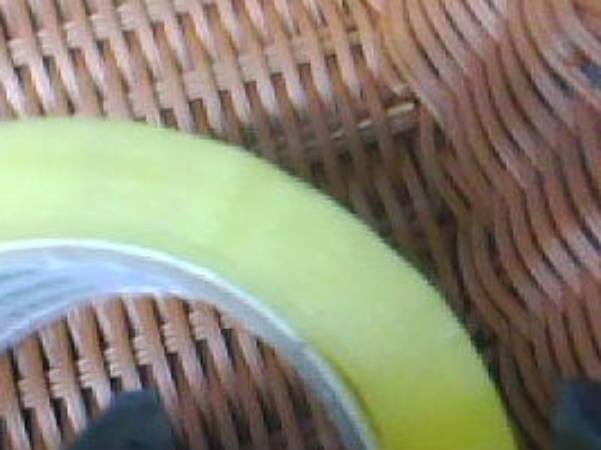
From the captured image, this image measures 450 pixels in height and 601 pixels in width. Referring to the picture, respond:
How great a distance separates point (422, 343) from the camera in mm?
137

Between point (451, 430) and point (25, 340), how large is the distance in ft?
0.298

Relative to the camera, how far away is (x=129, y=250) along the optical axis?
144 mm

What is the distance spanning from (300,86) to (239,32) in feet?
0.054

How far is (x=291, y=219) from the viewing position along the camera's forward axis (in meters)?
0.142

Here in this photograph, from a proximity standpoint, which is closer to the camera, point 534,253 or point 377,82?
point 534,253

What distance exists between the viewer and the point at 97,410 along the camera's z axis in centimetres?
10.1

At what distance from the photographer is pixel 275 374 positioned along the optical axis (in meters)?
0.192

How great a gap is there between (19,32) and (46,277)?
69mm

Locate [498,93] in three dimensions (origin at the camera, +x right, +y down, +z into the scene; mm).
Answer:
(31, -21, 174)

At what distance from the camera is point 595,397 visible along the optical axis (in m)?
0.110

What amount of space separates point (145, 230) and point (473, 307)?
70 millimetres

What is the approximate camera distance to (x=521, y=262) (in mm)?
179

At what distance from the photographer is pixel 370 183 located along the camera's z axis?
7.79 inches

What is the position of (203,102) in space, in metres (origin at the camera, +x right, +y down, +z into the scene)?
(-0.018, -0.022, 0.204)

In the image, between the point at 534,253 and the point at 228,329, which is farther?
the point at 228,329

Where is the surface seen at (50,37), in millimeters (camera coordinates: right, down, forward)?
(-47, -35, 209)

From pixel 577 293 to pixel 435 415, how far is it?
43mm

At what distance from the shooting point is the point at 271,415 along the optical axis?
7.50 inches

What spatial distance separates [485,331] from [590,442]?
88 millimetres
